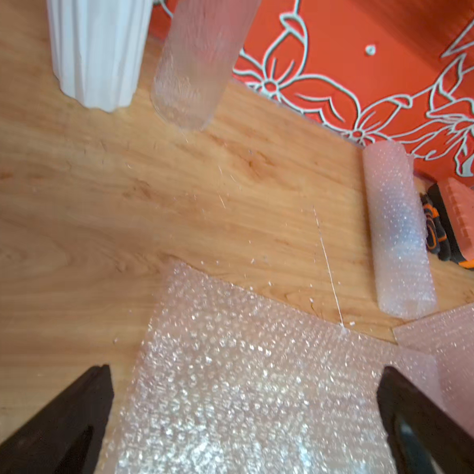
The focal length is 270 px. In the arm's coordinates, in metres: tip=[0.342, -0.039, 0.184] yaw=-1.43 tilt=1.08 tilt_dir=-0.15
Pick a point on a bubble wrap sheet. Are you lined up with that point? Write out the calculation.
Bubble wrap sheet: pixel (253, 392)
Going straight down, the gripper lands at: (153, 390)
Gap right in the image: about 0.096 m
Gap up in the image: about 0.000 m
Image right, in the arm's axes = (cos(yaw), sin(yaw)) = (cos(-1.43), sin(-1.43)) = (0.140, -0.990)
Image up, in the arm's axes = (-sin(yaw), cos(yaw)) = (0.990, 0.140)
Move = gap right * image right + gap up * image up = 0.096 * (0.140, -0.990) + 0.000 * (0.990, 0.140) = (0.013, -0.095) m
Goal = tip + move = (0.342, -0.039) + (0.013, -0.095) = (0.355, -0.134) m
Length of the move = sqrt(0.013^2 + (-0.095)^2) = 0.096 m
Lined up (within 0.02 m)? 0.096 >= 0.02, so no
